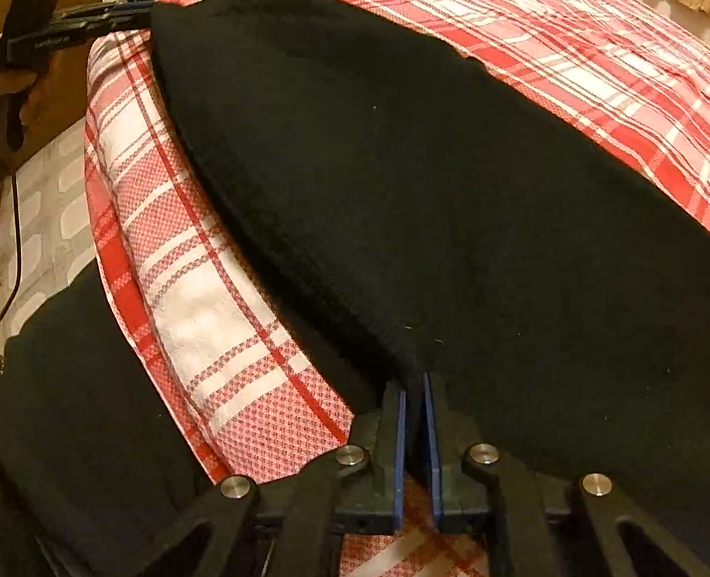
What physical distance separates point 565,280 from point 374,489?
0.098 meters

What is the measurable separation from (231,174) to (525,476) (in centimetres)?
13.9

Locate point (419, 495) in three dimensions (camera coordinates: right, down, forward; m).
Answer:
(0.018, 0.065, 0.101)

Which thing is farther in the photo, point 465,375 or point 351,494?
point 465,375

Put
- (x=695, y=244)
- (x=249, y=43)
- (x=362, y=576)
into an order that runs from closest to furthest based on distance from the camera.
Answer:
(x=362, y=576) < (x=695, y=244) < (x=249, y=43)

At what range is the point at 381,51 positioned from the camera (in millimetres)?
171

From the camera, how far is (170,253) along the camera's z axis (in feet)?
0.492

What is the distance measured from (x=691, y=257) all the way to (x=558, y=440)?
0.107 metres

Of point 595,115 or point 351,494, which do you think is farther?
point 595,115

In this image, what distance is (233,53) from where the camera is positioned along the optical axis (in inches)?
6.64

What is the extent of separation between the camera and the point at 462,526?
0.061m

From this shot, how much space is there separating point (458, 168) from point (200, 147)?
0.366 ft

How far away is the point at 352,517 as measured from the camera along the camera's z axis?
63 millimetres

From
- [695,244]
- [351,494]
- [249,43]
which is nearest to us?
[351,494]

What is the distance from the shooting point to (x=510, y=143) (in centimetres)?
14.2

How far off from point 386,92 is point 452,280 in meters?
0.101

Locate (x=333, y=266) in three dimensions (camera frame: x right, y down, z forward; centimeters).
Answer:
(-0.7, -0.7, 11.9)

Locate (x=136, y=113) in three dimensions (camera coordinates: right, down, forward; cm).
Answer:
(-14.6, -11.0, 18.9)

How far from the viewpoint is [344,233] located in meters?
0.125

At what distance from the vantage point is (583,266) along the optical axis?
11.8cm

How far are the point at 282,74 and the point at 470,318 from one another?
14.8 centimetres

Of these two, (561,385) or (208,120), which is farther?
(208,120)

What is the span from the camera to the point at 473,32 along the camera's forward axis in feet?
0.828
